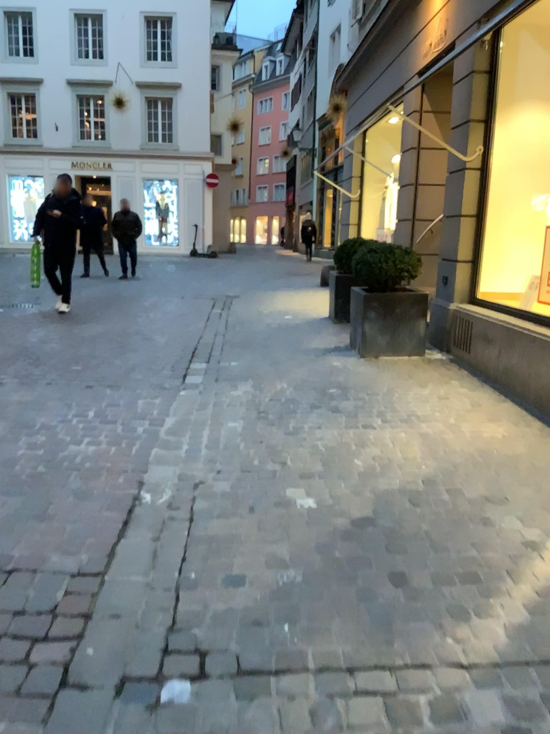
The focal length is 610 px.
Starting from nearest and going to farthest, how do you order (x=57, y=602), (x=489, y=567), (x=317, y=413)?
(x=57, y=602), (x=489, y=567), (x=317, y=413)

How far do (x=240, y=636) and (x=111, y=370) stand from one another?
3.27 meters

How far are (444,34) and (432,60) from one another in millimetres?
220

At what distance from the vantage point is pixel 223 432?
361 centimetres

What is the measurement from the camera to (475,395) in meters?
4.34

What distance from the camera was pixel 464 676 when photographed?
169 centimetres

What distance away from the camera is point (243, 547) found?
2.36m

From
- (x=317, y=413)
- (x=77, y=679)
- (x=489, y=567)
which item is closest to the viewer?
(x=77, y=679)

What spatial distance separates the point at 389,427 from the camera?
3697mm

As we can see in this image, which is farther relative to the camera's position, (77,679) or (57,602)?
(57,602)

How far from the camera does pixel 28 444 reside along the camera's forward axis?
326 cm

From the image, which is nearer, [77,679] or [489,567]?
[77,679]

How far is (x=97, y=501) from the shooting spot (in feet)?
8.84

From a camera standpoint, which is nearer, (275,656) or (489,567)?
(275,656)

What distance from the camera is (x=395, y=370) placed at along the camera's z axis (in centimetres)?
496

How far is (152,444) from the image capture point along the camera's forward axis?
11.1ft

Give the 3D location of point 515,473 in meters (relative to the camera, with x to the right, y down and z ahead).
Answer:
(1.21, 0.57, 3.06)

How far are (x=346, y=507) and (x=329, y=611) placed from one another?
0.74m

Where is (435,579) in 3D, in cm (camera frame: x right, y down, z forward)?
(57, 77, 215)

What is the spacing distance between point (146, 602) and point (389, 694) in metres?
0.83

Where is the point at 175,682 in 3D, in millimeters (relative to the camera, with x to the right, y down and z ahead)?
(-269, 878, 1664)

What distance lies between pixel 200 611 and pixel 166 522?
0.63 meters

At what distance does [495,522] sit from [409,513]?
0.35 metres
